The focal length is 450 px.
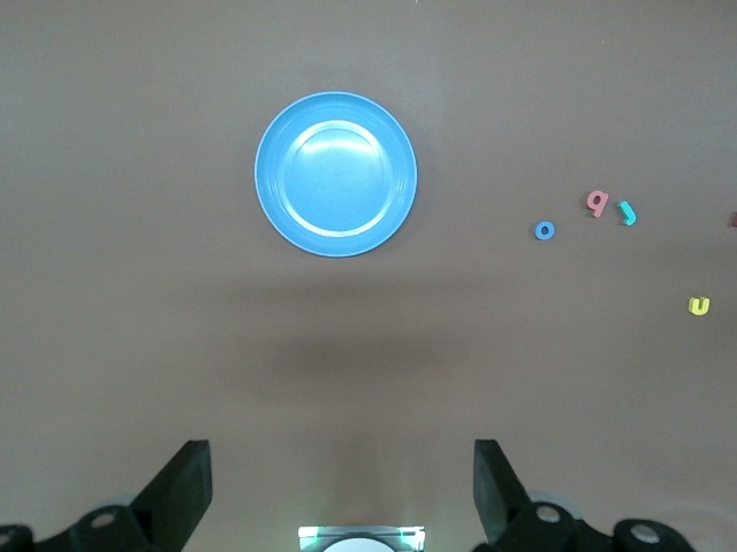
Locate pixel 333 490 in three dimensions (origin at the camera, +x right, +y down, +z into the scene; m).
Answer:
(-0.058, 0.316, 0.669)

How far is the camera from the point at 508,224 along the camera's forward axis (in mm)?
588

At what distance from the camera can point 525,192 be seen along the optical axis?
22.83 inches

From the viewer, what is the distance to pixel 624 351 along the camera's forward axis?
0.634m

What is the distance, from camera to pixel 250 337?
0.610 m

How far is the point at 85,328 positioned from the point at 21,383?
0.128 metres

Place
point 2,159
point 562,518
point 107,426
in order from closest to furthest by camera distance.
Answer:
1. point 562,518
2. point 2,159
3. point 107,426

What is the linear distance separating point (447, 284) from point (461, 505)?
13.83 inches

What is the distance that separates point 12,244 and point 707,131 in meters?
0.909

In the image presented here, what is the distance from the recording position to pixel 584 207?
58.7 cm

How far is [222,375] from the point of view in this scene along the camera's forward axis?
2.036ft

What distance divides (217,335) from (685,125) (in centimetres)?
67.3

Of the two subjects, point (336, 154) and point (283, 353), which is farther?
point (283, 353)

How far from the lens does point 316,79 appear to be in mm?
540

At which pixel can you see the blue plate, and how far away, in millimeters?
(335, 173), 560 millimeters

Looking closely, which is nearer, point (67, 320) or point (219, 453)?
point (67, 320)

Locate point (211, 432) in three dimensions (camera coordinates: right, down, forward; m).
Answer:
(-0.232, 0.220, 0.641)

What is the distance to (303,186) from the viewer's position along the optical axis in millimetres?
560
